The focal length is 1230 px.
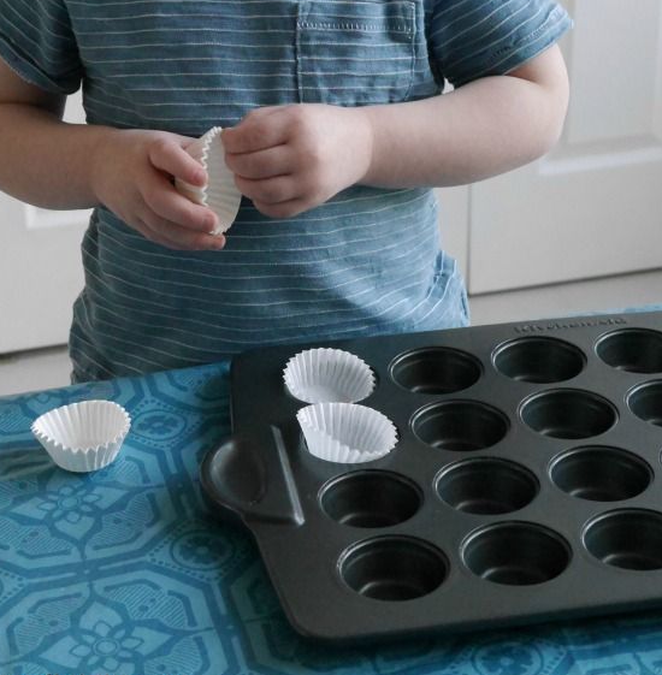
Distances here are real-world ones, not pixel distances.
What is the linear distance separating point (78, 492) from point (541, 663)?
23 centimetres

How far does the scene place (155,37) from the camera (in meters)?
0.72

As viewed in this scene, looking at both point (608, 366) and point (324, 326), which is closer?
point (608, 366)

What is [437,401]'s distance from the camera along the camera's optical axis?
61 cm

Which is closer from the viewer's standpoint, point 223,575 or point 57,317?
point 223,575

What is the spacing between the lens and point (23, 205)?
5.11 feet

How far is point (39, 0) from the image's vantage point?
2.44ft

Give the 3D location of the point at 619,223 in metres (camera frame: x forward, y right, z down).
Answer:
(1.82, 0.43, -0.17)

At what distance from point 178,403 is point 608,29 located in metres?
1.23

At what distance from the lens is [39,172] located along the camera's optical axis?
75 cm

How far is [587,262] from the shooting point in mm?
1831

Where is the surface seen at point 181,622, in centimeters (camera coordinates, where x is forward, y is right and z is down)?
(49, -6, 11)

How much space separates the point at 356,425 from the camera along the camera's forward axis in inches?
23.5

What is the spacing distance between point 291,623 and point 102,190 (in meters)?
0.31

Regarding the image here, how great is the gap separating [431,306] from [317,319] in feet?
0.31

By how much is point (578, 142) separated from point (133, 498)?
52.1 inches

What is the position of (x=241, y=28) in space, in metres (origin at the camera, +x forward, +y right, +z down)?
(0.71, -0.05, -0.18)

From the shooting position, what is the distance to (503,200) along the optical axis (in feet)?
5.75

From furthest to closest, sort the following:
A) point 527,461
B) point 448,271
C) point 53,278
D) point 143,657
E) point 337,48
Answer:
point 53,278 > point 448,271 > point 337,48 > point 527,461 > point 143,657

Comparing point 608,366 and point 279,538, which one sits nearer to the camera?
point 279,538

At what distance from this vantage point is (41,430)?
61 centimetres

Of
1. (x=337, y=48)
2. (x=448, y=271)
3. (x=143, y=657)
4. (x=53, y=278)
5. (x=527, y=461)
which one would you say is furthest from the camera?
(x=53, y=278)

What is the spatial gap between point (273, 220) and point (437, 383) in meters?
0.15
